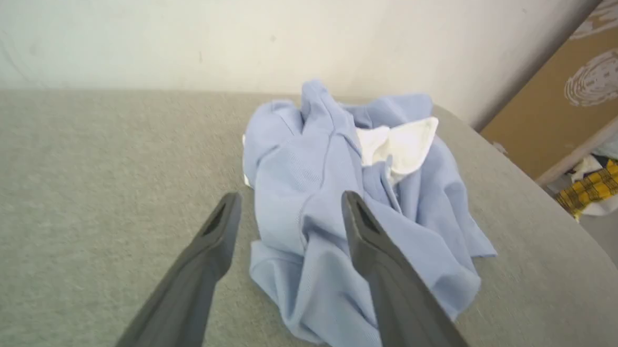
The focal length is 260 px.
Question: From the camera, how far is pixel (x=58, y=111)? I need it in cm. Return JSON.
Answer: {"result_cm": 24.6}

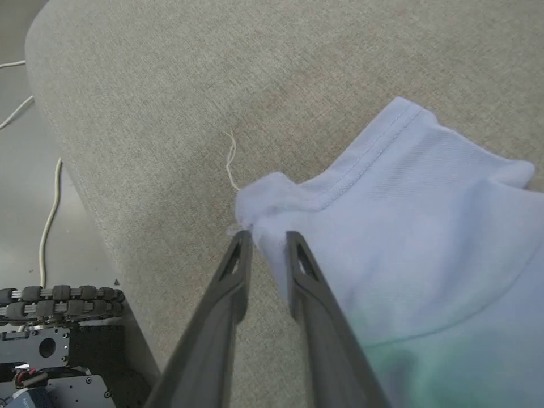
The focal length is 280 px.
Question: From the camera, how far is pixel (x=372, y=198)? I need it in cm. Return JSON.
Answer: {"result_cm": 14.8}

